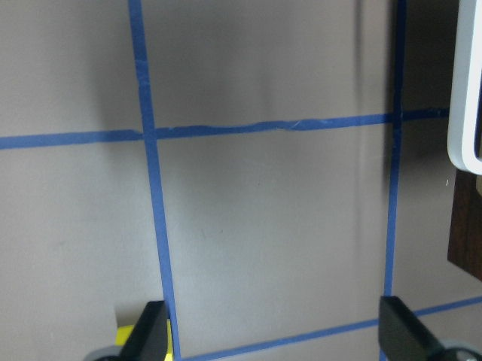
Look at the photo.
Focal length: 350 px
> What is the lateral distance, with direction, from the gripper tips to the white handle in m? Roughly is fine.
Right 0.11 m.
> What is the forward (approach-axis) distance from the jaw tips to the white handle in m? Roughly is fine.
Around 0.04 m.
> gripper cam: up or down to line up with the white handle?
Up.
